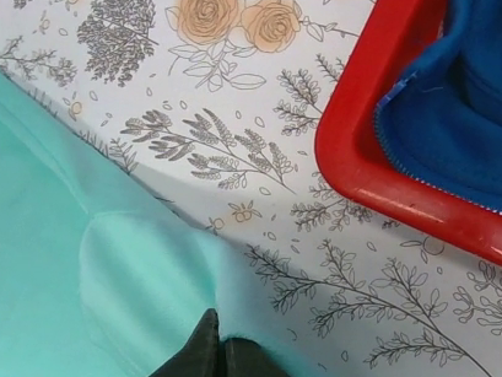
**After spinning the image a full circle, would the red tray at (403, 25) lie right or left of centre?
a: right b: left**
a: right

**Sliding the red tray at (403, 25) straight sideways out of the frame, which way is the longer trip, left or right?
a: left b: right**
a: left

